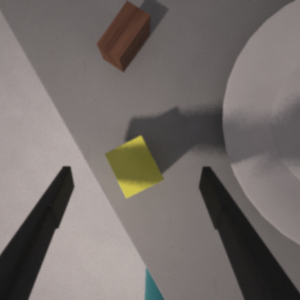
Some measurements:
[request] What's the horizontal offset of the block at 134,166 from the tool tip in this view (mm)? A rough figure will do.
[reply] Left 2 millimetres.
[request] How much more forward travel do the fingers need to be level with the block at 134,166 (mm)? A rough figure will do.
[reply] 12 millimetres.
